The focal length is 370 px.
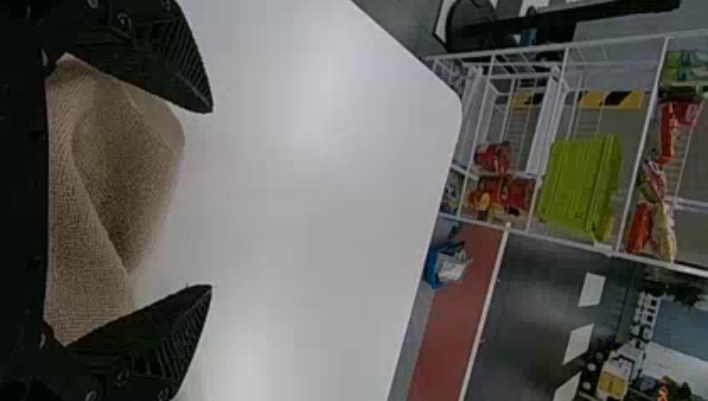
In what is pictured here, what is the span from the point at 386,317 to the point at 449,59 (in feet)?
4.917

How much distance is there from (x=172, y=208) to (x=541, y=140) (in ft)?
5.716

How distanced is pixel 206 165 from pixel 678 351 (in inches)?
531.75

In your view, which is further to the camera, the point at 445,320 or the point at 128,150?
the point at 445,320

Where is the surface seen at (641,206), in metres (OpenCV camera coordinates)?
(0.889, 0.018, 1.117)

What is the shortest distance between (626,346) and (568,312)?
623.1 centimetres

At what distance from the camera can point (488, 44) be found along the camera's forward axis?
6.575 feet

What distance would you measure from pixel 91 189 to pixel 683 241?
81.52 inches

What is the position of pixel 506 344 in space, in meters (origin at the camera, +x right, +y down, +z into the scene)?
(1.461, 1.382, 3.481)

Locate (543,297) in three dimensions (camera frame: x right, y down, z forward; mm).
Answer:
(2142, 1096, 4102)

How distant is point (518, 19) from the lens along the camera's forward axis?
1741 mm

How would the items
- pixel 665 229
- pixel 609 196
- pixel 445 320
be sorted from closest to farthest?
pixel 665 229
pixel 609 196
pixel 445 320

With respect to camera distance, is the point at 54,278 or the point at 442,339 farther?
the point at 442,339

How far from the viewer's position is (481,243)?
8.833ft

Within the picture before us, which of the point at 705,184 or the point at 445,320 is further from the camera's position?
the point at 445,320

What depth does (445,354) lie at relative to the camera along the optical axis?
2.629 m

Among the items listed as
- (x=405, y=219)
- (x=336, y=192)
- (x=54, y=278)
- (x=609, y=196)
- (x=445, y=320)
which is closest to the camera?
(x=54, y=278)

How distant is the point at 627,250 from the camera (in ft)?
3.764

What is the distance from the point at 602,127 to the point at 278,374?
2.011m

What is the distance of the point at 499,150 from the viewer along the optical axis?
1450 millimetres

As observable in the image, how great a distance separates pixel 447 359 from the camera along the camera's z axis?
2.657 m

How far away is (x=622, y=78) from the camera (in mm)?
1507

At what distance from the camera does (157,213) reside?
0.786 ft
